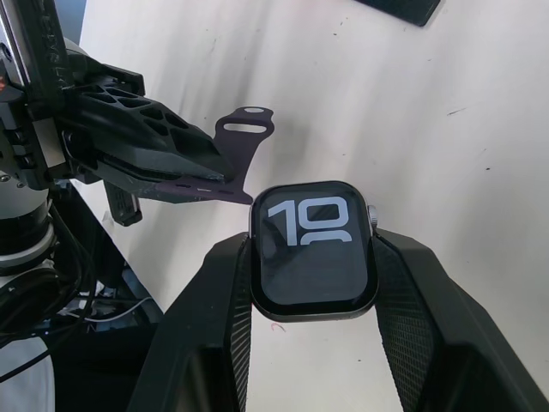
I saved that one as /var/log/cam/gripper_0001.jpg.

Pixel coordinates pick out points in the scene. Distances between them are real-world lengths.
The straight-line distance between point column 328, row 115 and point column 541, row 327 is 13.2 centimetres.
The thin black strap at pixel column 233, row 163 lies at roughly 11.9 centimetres from the camera.
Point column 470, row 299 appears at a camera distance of 6.5 centimetres.
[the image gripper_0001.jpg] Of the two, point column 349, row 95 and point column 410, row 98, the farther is point column 349, row 95.
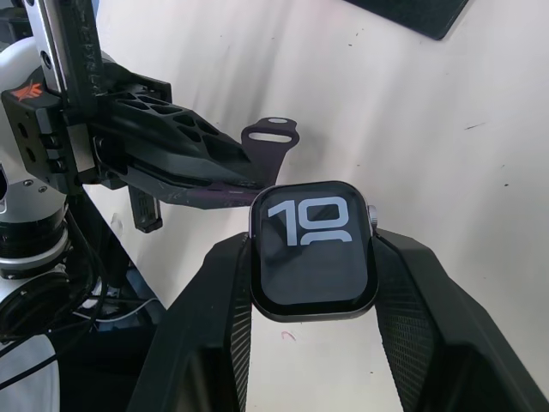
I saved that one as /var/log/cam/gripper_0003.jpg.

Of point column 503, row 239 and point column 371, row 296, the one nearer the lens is point column 371, row 296.
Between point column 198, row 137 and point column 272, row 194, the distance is 3.1 centimetres.
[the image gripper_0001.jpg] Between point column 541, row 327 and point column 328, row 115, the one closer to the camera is point column 541, row 327.
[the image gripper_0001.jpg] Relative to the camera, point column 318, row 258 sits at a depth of 9.0 centimetres.
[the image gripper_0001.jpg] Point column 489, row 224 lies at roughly 12.7 centimetres from the camera.
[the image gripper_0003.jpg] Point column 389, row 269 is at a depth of 8.2 centimetres.
